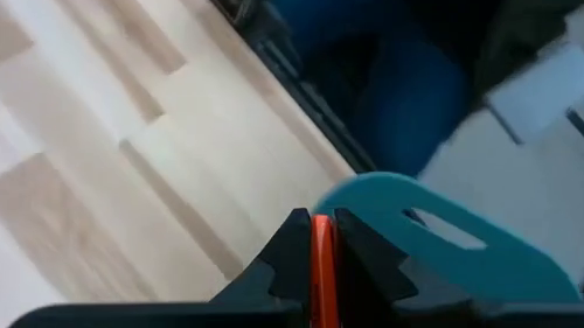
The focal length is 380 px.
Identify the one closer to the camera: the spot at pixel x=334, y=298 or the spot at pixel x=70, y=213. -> The spot at pixel x=334, y=298
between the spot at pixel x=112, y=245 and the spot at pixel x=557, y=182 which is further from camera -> The spot at pixel x=557, y=182
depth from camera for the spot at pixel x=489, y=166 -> 137.1cm
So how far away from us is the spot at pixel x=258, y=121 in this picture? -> 33.3cm
